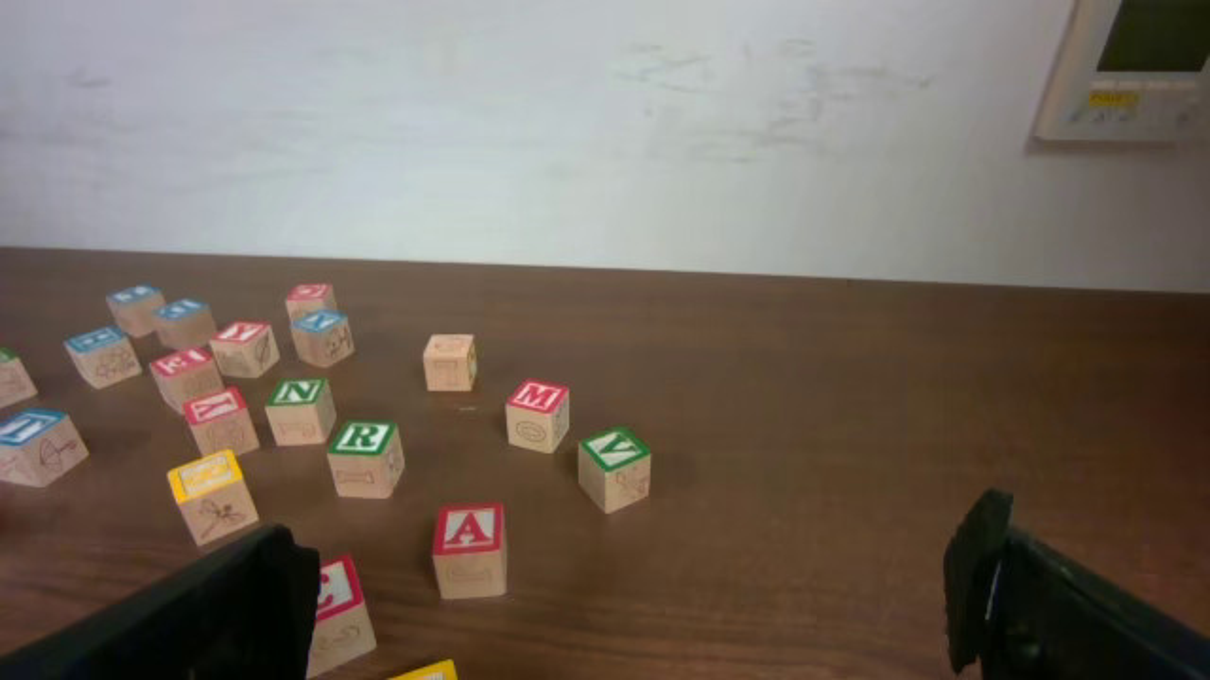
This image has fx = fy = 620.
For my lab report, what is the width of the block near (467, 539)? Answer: 3.2 centimetres
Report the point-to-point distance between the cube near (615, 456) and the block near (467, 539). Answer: 8.9 centimetres
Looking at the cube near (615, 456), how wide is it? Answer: 3.8 centimetres
